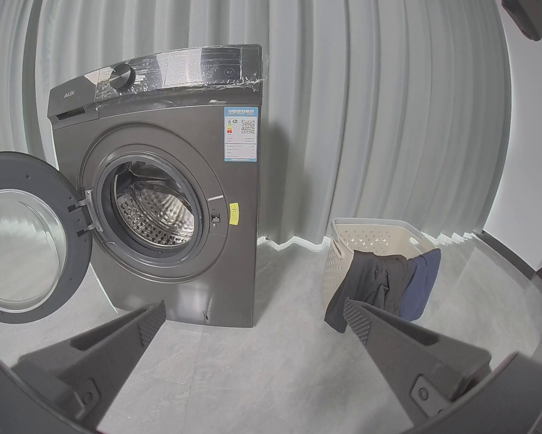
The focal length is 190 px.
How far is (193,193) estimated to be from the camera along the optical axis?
1.337ft

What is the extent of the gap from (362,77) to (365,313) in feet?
3.555

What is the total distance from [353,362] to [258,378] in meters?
0.324

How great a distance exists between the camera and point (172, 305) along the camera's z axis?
569mm

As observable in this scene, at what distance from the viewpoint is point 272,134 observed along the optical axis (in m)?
0.874

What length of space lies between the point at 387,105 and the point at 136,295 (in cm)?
144.0

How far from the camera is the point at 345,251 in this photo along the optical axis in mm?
588

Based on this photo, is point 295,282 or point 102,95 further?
point 295,282

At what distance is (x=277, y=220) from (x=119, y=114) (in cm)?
85.3

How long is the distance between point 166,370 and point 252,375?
0.905ft

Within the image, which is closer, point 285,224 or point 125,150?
point 125,150

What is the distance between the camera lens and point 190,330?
61.0 centimetres

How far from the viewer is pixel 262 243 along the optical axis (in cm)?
117.1

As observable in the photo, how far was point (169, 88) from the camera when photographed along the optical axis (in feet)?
0.965

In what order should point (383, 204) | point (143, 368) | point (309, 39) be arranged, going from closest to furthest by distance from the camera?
point (143, 368)
point (309, 39)
point (383, 204)

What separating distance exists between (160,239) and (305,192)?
759 millimetres

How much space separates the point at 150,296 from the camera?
549 millimetres

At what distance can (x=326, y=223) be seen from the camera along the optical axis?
1.092 meters

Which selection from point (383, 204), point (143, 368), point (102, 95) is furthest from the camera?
point (383, 204)

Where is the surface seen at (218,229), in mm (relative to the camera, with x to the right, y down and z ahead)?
(-128, 32, 454)

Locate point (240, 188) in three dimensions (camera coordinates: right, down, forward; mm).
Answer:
(-66, -62, 406)

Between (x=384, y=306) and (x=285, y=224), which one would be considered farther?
(x=285, y=224)

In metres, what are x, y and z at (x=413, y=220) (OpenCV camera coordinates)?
(1.003, 0.034, 1.183)
